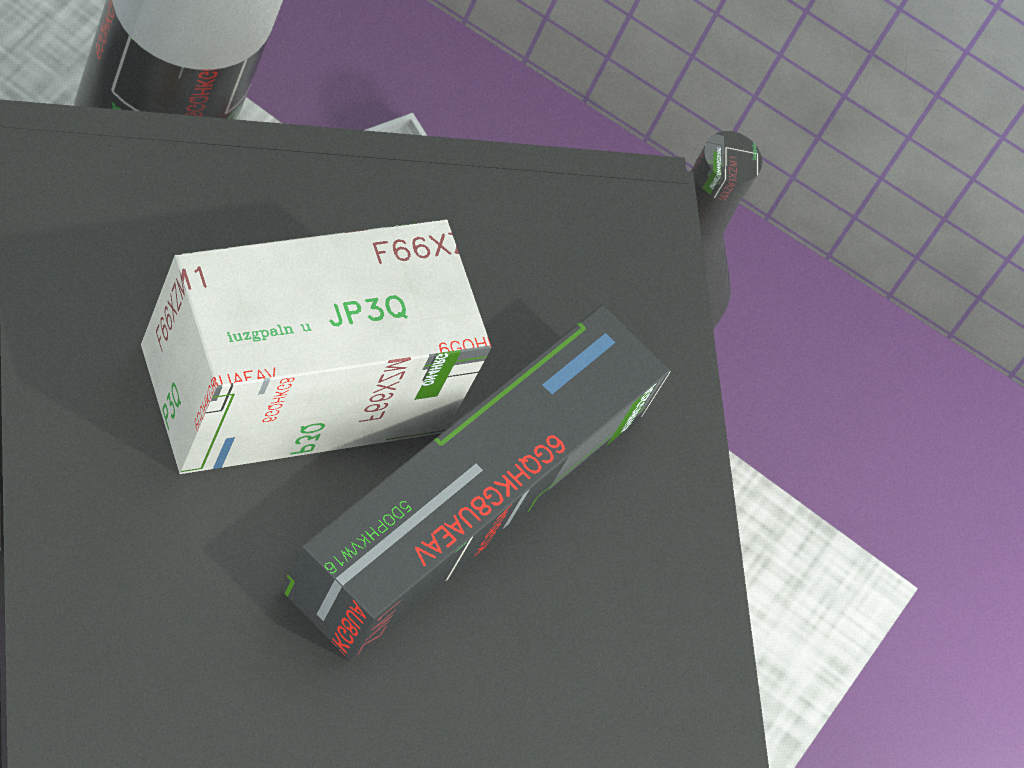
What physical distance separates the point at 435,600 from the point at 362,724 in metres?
0.07

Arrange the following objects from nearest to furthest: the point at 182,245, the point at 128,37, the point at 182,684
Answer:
1. the point at 182,684
2. the point at 182,245
3. the point at 128,37

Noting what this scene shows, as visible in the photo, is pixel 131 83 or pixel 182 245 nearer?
pixel 182 245

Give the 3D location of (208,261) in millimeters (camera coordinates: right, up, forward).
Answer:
(-124, 50, 1466)

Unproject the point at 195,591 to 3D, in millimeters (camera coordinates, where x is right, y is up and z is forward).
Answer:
(-131, -86, 1476)

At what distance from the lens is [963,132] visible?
220.6 centimetres

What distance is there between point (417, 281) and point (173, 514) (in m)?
0.14

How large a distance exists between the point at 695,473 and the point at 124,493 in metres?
0.26

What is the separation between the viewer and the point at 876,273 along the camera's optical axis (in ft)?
7.68

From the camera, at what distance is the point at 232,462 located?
1506 millimetres

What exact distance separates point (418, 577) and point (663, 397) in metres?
0.18

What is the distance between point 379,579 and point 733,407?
0.63 m

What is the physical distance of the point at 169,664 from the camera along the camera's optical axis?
57.36 inches

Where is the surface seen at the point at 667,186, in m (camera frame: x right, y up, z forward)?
(0.072, 0.091, 1.646)

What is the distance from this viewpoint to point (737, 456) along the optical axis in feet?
6.69

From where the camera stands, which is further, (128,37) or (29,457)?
(128,37)

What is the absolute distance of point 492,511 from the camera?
148.5cm

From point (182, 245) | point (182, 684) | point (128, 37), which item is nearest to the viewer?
point (182, 684)

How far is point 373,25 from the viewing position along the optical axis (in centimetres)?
211.7

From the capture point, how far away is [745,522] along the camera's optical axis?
201.6 cm

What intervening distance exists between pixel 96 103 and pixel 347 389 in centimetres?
50.8

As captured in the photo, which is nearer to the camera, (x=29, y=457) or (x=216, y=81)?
(x=29, y=457)

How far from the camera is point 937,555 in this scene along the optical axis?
2043 millimetres
